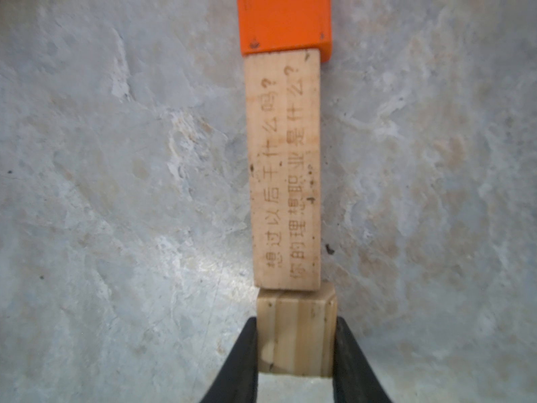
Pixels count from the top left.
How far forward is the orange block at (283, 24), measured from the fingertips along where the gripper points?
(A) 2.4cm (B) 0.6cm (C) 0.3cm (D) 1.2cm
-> (A)
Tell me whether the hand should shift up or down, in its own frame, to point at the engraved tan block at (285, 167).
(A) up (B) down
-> (A)
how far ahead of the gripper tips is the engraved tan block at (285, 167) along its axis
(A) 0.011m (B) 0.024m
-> (A)
